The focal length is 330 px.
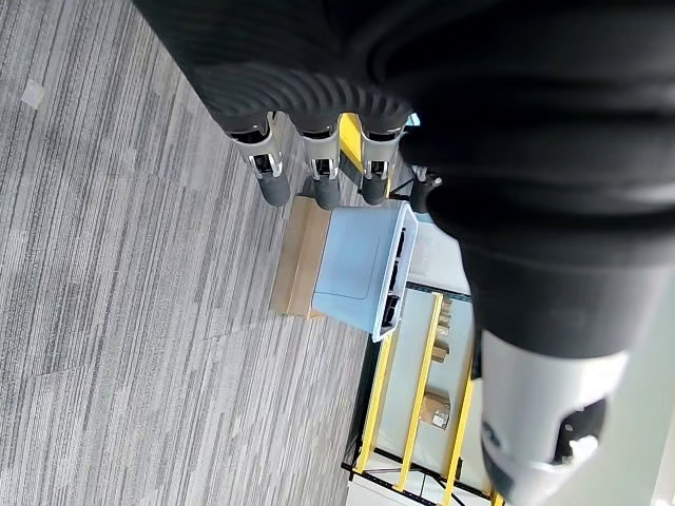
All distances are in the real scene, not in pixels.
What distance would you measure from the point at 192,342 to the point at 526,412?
0.874 meters

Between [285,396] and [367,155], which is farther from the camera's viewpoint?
[285,396]

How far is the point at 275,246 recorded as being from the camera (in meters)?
1.042

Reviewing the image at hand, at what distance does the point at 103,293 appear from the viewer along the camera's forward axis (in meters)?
0.600

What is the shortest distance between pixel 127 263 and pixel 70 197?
0.483ft

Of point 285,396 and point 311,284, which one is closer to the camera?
point 311,284

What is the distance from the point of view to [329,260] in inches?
40.10

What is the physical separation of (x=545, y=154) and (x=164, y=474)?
107.9cm

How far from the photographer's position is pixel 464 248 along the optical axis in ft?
0.225

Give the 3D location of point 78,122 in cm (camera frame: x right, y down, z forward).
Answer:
(-40.4, -22.7, 50.1)

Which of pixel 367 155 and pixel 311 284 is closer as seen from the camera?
pixel 367 155

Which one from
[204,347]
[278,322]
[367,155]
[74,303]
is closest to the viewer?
[367,155]

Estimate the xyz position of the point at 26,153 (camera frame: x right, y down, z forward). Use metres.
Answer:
(-0.439, -0.164, 0.454)

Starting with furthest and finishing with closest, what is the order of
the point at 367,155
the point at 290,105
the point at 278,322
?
the point at 278,322
the point at 367,155
the point at 290,105

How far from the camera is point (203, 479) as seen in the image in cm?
99.5

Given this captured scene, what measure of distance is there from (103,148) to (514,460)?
2.237 ft

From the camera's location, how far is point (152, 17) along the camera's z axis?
0.217ft

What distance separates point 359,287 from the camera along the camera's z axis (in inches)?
38.32

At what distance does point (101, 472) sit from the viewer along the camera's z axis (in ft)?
2.232

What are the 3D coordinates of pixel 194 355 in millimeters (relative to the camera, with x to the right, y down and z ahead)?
(-382, 214, 842)

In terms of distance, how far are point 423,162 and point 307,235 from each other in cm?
99.2

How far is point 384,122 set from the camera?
10.8 centimetres

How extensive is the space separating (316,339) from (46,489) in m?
1.018
